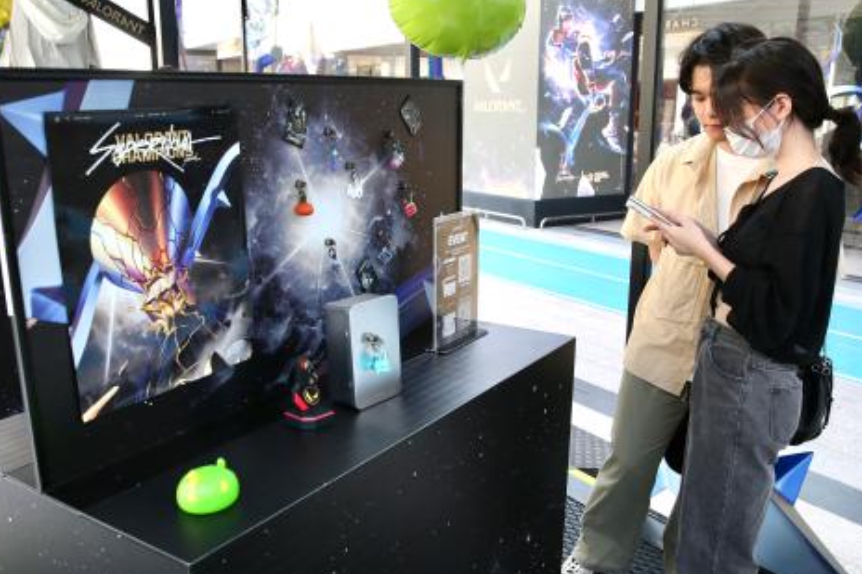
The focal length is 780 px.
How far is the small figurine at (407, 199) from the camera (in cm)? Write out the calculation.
Opposite edges: (399, 182), (412, 217)
Real size ≈ 8.1 cm
Size in the image = √((412 − 399)² + (217 − 182)²) = 37 px
Depth = focal length × real size / size in the image = 780 × 8.1 / 37 = 170.8 cm
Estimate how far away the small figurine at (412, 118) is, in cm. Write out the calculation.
Opposite edges: (403, 101), (420, 131)
Real size ≈ 7.2 cm
Size in the image = √((420 − 403)² + (131 − 101)²) = 34 px
Depth = focal length × real size / size in the image = 780 × 7.2 / 34 = 165.2 cm
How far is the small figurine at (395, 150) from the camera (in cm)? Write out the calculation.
Opposite edges: (387, 132), (398, 169)
Real size ≈ 8.0 cm
Size in the image = √((398 − 387)² + (169 − 132)²) = 39 px
Depth = focal length × real size / size in the image = 780 × 8.0 / 39 = 160.0 cm
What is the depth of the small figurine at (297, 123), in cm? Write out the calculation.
Opposite edges: (297, 100), (294, 147)
Real size ≈ 8.2 cm
Size in the image = √((297 − 294)² + (147 − 100)²) = 47 px
Depth = focal length × real size / size in the image = 780 × 8.2 / 47 = 136.1 cm
